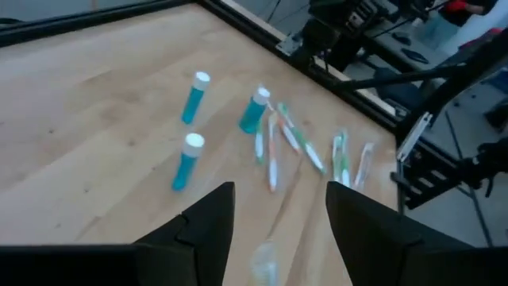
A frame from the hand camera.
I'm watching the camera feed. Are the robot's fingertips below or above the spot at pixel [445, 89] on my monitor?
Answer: In the image, the robot's fingertips are below the spot at pixel [445, 89].
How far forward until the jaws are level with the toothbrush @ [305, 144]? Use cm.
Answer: Still 41.5 centimetres.
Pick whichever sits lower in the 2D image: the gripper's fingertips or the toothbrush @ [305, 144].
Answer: In the 2D image, the gripper's fingertips appear lower than the toothbrush @ [305, 144].
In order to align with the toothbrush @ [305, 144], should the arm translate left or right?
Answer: Easy: right.
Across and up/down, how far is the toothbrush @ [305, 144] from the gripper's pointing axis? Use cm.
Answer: Shift 9.3 centimetres right and 12.7 centimetres down.
